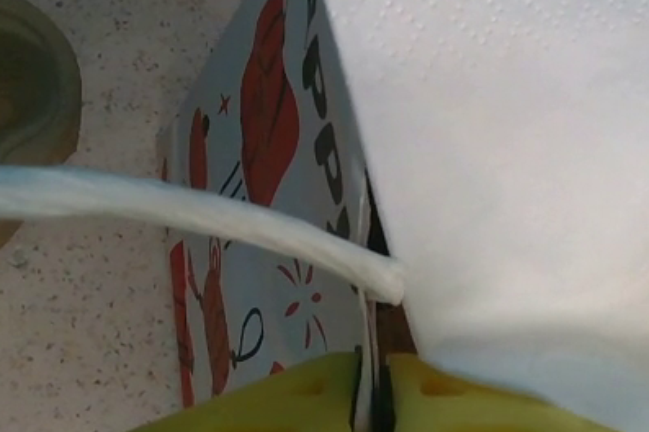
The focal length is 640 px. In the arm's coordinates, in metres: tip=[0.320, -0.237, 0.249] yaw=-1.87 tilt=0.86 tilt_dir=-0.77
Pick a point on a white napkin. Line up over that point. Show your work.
White napkin: pixel (561, 54)
Where the gripper would land: (235, 359)
Error right in the image: about 0.014 m
Error up in the image: about 0.044 m
Image right, in the arm's axes = (cos(yaw), sin(yaw)) = (cos(-1.87), sin(-1.87)) = (-0.295, -0.956)
Image up, in the arm's axes = (-sin(yaw), cos(yaw)) = (0.956, -0.295)
Move = error right * image right + error up * image up = 0.014 * (-0.295, -0.956) + 0.044 * (0.956, -0.295) = (0.038, -0.026) m
Goal = tip + move = (0.320, -0.237) + (0.038, -0.026) = (0.358, -0.263) m
Length of the move = sqrt(0.038^2 + (-0.026)^2) = 0.046 m
Already lined up (within 0.02 m)? 0.046 >= 0.02, so no
